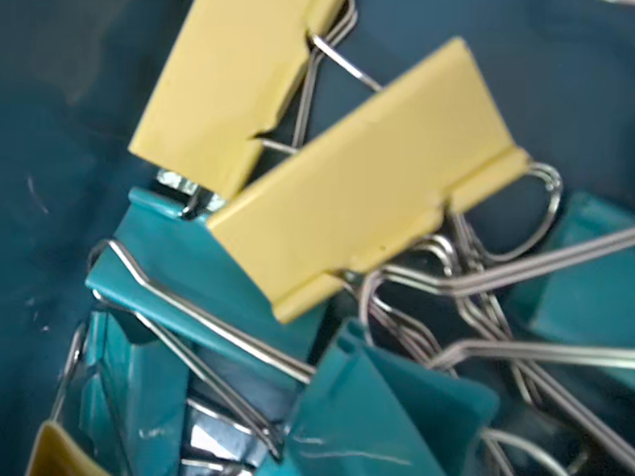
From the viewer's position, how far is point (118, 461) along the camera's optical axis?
0.369 feet

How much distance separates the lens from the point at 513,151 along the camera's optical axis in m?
0.107

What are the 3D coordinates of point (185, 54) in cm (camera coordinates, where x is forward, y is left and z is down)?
(10.4, 2.6, -3.4)

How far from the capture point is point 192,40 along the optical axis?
10.4 centimetres

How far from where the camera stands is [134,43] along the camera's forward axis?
10.0cm

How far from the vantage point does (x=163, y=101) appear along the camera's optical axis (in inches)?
4.16

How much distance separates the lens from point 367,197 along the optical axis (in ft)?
0.346

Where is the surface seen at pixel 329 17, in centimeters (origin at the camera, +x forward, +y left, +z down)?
(11.0, -0.2, -4.1)

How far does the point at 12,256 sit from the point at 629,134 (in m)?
0.118

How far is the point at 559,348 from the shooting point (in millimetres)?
112

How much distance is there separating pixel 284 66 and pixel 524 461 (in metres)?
0.083

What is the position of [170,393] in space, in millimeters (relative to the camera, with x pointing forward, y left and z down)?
(121, 34, 33)

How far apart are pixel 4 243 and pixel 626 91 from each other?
11.9 centimetres

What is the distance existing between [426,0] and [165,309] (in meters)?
0.080

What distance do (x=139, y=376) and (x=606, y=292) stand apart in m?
0.088

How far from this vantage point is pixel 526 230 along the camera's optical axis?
12.2 centimetres

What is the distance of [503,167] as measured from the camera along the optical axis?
0.353 feet

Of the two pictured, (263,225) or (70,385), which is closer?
(263,225)

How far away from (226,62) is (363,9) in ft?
0.107
